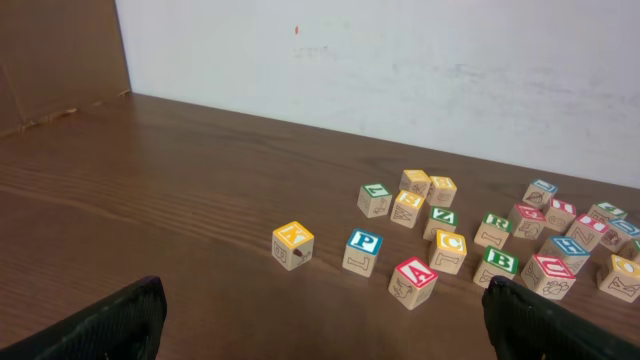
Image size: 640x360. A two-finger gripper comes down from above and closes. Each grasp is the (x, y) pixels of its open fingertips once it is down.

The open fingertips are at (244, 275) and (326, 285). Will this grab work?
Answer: No

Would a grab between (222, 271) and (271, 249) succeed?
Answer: No

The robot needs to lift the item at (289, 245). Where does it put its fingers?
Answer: [[253, 250], [329, 261]]

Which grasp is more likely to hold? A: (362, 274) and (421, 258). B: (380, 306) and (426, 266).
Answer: B

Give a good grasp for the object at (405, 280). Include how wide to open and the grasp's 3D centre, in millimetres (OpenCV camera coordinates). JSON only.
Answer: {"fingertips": [[383, 306], [445, 285]], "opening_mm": 72, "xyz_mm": [87, 106, 298]}

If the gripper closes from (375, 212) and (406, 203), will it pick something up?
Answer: No

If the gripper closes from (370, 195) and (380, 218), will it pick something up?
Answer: Yes

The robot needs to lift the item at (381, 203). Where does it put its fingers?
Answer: [[356, 191], [384, 224]]

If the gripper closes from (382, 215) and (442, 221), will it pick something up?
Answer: No

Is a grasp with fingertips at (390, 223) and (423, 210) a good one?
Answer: Yes

